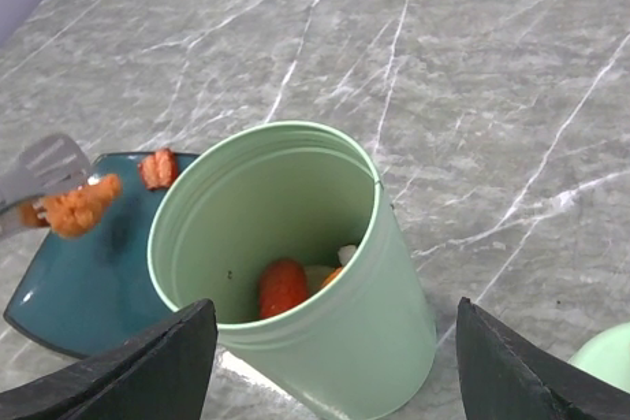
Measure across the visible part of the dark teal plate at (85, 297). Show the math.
Real size ~ 15.3 cm
Edge pixels: (57, 352), (163, 190)
Size in the image = sqrt((163 - 57)**2 + (352 - 190)**2) = 194 px
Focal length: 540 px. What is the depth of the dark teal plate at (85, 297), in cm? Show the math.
Distance = focal length * real size / size in the image = 540 * 15.3 / 194 = 42.6 cm
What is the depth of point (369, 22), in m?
0.516
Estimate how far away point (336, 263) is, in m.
0.347
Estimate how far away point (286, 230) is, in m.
0.316
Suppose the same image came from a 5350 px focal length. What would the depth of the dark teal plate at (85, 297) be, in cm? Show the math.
Distance = focal length * real size / size in the image = 5350 * 15.3 / 194 = 421.9 cm
